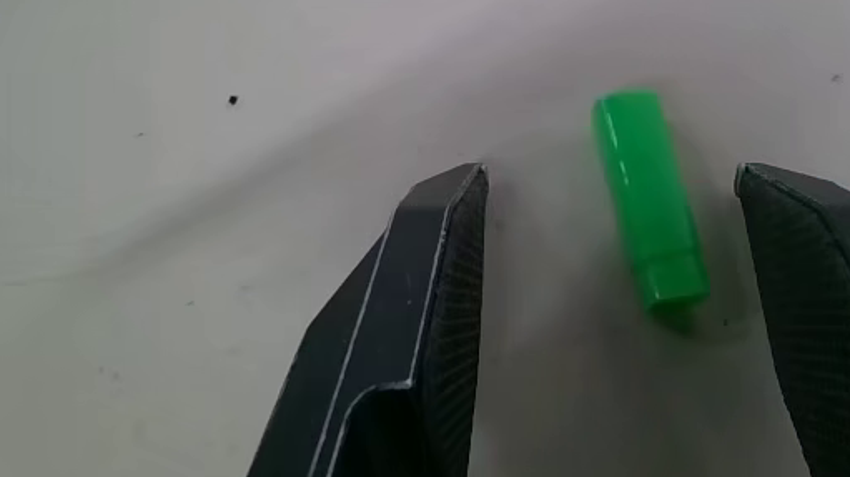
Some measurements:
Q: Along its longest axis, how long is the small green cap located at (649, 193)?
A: about 3.4 cm
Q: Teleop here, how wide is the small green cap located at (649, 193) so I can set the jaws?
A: about 1.0 cm
